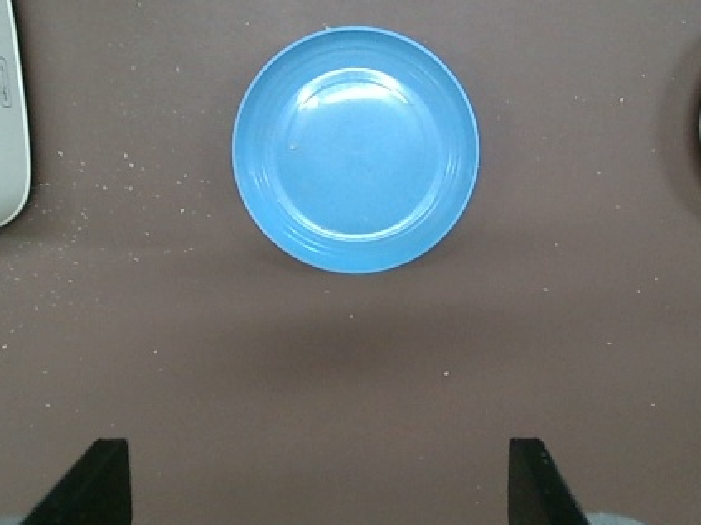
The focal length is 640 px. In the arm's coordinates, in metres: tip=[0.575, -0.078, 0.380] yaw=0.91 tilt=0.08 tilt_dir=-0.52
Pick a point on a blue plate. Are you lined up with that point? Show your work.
Blue plate: at (353, 148)
Where the gripper would land: (344, 206)
Gap right in the picture ≈ 0.009 m
Gap up in the picture ≈ 0.049 m
Picture right, in the arm's axes = (cos(yaw), sin(yaw)) = (cos(0.91), sin(0.91)) = (0.614, 0.790)
Picture up, in the arm's axes = (-sin(yaw), cos(yaw)) = (-0.790, 0.614)
Move = gap right * picture right + gap up * picture up = 0.009 * (0.614, 0.790) + 0.049 * (-0.790, 0.614) = (-0.033, 0.037) m
New position = tip + move = (0.575, -0.078) + (-0.033, 0.037) = (0.542, -0.041) m
Length of the move = sqrt((-0.033)^2 + 0.037^2) = 0.050 m
Lined up (within 0.02 m)? 0.050 >= 0.02, so no
